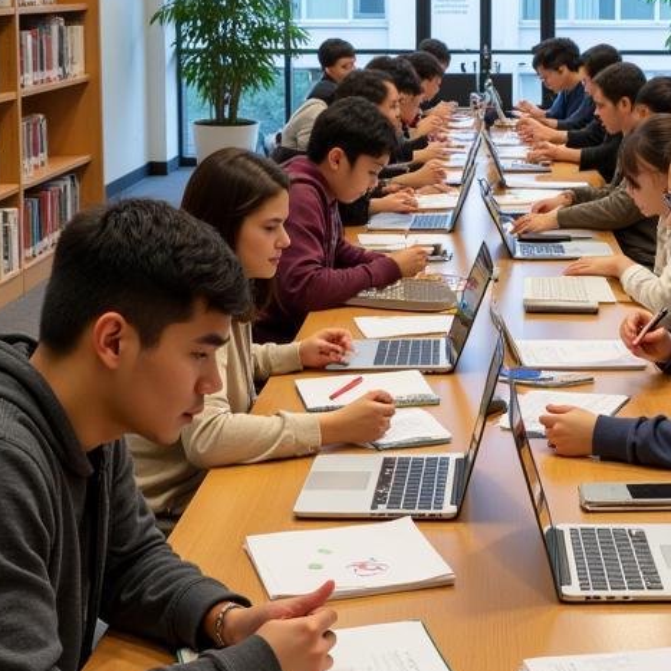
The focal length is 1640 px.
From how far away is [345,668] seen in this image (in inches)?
72.1

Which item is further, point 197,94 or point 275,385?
point 197,94

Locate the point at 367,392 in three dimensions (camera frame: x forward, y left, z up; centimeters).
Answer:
(307, -6, -11)

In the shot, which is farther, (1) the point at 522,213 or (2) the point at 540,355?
(1) the point at 522,213

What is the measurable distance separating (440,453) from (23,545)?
47.7 inches

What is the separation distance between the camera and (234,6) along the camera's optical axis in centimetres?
1070

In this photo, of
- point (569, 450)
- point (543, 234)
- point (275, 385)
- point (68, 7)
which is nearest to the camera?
point (569, 450)

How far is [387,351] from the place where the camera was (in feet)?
11.4

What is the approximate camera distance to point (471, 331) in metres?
3.73

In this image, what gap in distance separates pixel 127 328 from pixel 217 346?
12 centimetres

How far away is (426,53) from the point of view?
10.2m

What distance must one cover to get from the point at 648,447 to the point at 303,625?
1.04 metres

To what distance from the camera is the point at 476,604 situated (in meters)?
2.04

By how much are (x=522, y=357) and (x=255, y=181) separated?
686 mm

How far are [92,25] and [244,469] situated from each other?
680 cm

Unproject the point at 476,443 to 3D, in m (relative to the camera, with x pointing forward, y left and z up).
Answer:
(2.33, -0.20, -0.15)

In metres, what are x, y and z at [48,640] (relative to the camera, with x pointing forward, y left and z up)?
(1.59, 0.27, -0.29)

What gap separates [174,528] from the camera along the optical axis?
244 cm

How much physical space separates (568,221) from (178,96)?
806cm

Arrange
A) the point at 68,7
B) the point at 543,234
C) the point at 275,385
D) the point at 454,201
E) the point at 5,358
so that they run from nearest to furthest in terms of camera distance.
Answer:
the point at 5,358 → the point at 275,385 → the point at 543,234 → the point at 454,201 → the point at 68,7

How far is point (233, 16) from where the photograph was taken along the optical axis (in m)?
10.7

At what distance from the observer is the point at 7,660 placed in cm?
154

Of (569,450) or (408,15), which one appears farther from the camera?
(408,15)
